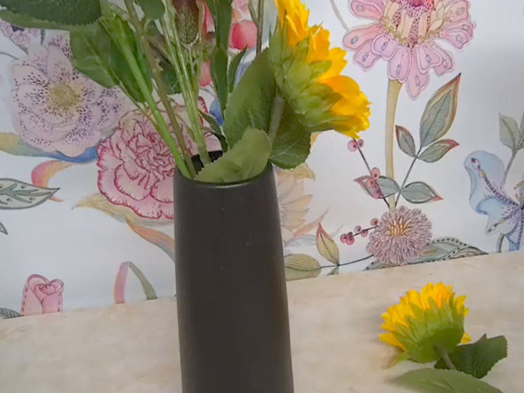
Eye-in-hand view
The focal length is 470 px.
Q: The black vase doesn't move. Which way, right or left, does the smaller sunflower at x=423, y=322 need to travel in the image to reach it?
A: left
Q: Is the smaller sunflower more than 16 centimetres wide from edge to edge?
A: no
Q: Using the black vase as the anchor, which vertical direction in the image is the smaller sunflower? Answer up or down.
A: down
